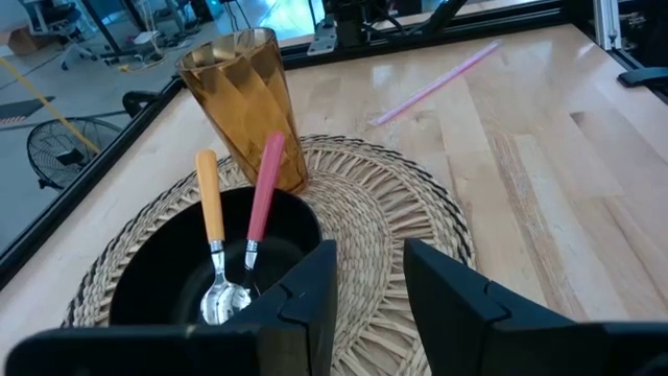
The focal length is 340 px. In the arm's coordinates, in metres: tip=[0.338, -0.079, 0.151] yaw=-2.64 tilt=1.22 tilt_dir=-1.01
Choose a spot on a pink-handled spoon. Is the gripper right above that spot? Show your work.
Pink-handled spoon: at (257, 209)
Where the gripper would land: below the picture
Gap right in the picture ≈ -0.092 m
Gap up in the picture ≈ 0.134 m
Picture right, in the arm's axes = (cos(yaw), sin(yaw)) = (cos(-2.64), sin(-2.64)) = (-0.877, -0.481)
Picture up, in the arm's axes = (-sin(yaw), cos(yaw)) = (0.481, -0.877)
Move = gap right · picture right + gap up · picture up = -0.092 · (-0.877, -0.481) + 0.134 · (0.481, -0.877) = (0.145, -0.073) m
Goal = tip + move = (0.338, -0.079) + (0.145, -0.073) = (0.483, -0.152) m
Distance to move = √(0.145² + (-0.073)²) = 0.162 m
Lined up (within 0.02 m)? 0.162 ≥ 0.02, so no
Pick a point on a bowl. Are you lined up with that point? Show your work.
Bowl: at (146, 287)
Where the gripper would land: below the picture
Gap right in the picture ≈ -0.184 m
Gap up in the picture ≈ 0.084 m
Picture right, in the arm's axes = (cos(yaw), sin(yaw)) = (cos(-2.64), sin(-2.64)) = (-0.877, -0.481)
Picture up, in the arm's axes = (-sin(yaw), cos(yaw)) = (0.481, -0.877)
Move = gap right · picture right + gap up · picture up = -0.184 · (-0.877, -0.481) + 0.084 · (0.481, -0.877) = (0.202, 0.015) m
Goal = tip + move = (0.338, -0.079) + (0.202, 0.015) = (0.540, -0.064) m
Distance to move = √(0.202² + 0.015²) = 0.203 m
Lined up (within 0.02 m)? 0.203 ≥ 0.02, so no
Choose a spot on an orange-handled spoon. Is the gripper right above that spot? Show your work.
Orange-handled spoon: at (213, 245)
Where the gripper would land: below the picture
Gap right in the picture ≈ -0.128 m
Gap up in the picture ≈ 0.108 m
Picture right, in the arm's axes = (cos(yaw), sin(yaw)) = (cos(-2.64), sin(-2.64)) = (-0.877, -0.481)
Picture up, in the arm's axes = (-sin(yaw), cos(yaw)) = (0.481, -0.877)
Move = gap right · picture right + gap up · picture up = -0.128 · (-0.877, -0.481) + 0.108 · (0.481, -0.877) = (0.164, -0.033) m
Goal = tip + move = (0.338, -0.079) + (0.164, -0.033) = (0.502, -0.112) m
Distance to move = √(0.164² + (-0.033)²) = 0.167 m
Lined up (within 0.02 m)? 0.167 ≥ 0.02, so no
